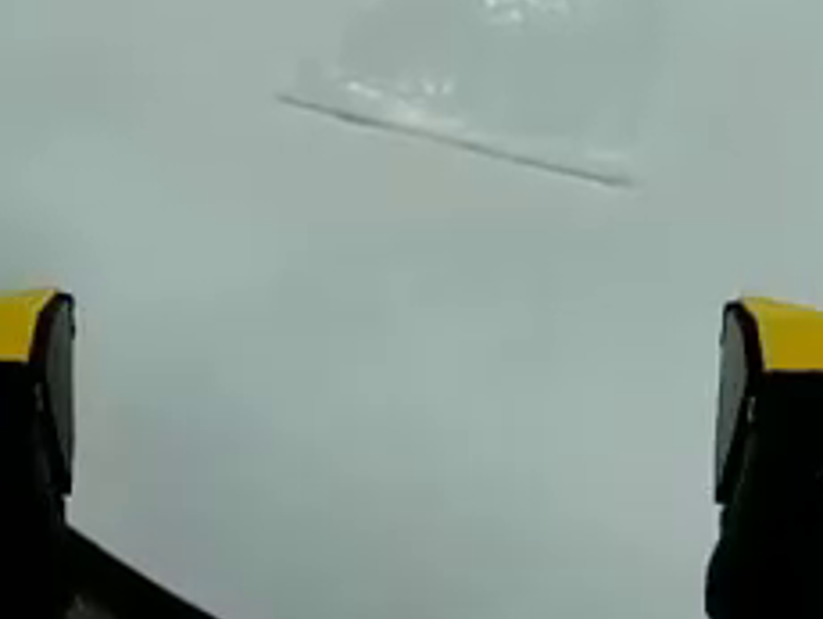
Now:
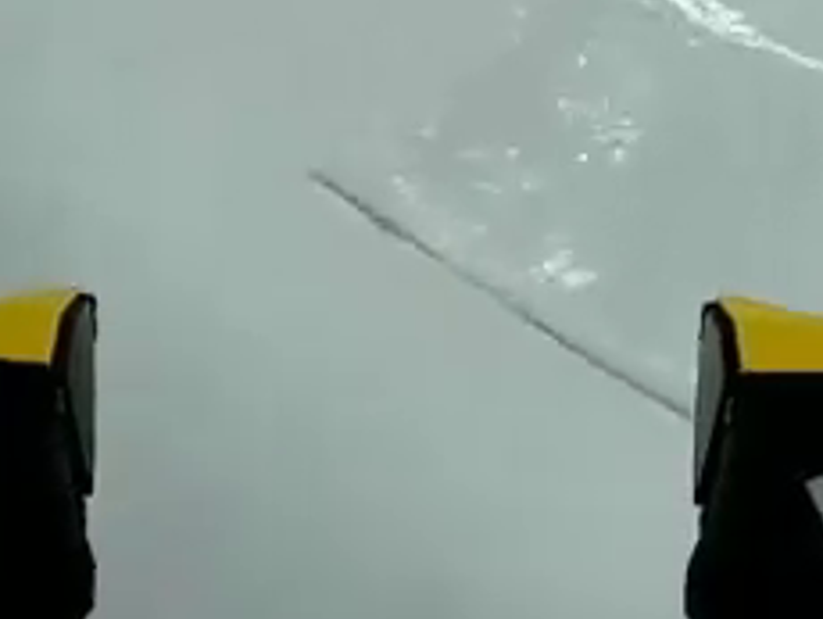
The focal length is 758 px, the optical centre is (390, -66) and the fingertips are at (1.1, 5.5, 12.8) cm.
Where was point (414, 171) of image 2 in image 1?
[362, 76]
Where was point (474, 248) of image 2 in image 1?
[430, 116]
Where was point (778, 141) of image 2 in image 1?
[647, 13]
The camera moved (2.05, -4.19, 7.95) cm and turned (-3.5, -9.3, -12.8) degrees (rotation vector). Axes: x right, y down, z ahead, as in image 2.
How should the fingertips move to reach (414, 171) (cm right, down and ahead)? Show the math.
In image 1: (362, 76)
Lens distortion: small
Without the rotation = (362, 76) rotated by (3.5, 9.3, 12.8) degrees = (459, 33)
Disparity in y = 33 - 171 = -138 px
Pixels from centre = 33 - (-66) = 99 px
Depth = (focal length * move down - pixels from centre * move ahead) / disparity = (758 * (-4.19) - 99 * 7.95) / (-138) = (-3176.02 - 787.05) / (-138) = -3963.07 / (-138) = 28.7 cm
Right of the camera: about 0.9 cm
Down from the camera: about 9.3 cm
Offset = (right, down, depth) - fingertips = (0.9, 9.3, 28.7) - (1.1, 5.5, 12.8) = (-0.2, 3.8, 15.9) cm
Would the fingertips close on that exact spot? no
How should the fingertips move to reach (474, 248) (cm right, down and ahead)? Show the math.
In image 1: (430, 116)
Lens distortion: too large to triangulate
Estimated depth: about 24.9 cm
Right of the camera: about 2.9 cm
Down from the camera: about 11.0 cm
Offset = (right, down, depth) - fingertips = (2.9, 11.0, 24.9) - (1.1, 5.5, 12.8) = (1.8, 5.5, 12.1) cm
Would the fingertips close on that exact spot? no
